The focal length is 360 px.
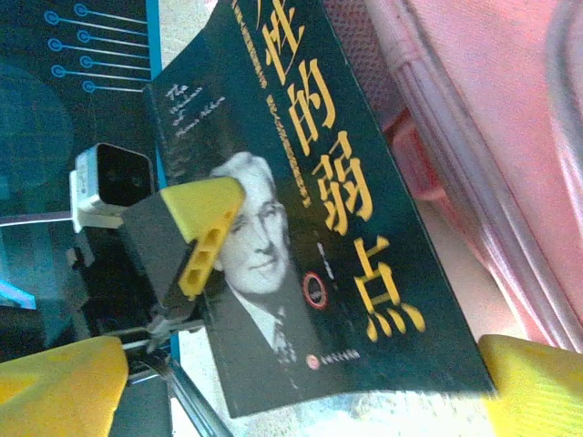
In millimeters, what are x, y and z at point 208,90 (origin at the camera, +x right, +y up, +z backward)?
(-48, 74, -200)

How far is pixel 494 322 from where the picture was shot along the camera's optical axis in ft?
0.591

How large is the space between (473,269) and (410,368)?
96 mm

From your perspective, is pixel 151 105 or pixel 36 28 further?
pixel 36 28

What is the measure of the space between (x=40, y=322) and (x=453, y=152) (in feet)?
0.804

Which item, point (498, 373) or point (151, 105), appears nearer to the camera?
point (498, 373)

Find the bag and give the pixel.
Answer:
(492, 127)

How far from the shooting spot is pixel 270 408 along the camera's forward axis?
168mm

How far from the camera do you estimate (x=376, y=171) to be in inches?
4.51

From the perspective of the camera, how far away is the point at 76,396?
7.6 centimetres

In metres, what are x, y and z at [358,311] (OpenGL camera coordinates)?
(0.024, -0.032, -0.129)

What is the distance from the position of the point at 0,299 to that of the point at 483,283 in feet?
2.162

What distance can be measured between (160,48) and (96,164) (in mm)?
453

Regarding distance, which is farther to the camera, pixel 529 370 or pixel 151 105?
pixel 151 105

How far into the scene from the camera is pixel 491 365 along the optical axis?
0.286 feet

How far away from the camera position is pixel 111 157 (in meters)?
0.230

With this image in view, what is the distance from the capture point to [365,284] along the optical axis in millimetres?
124

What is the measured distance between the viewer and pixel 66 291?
182 millimetres
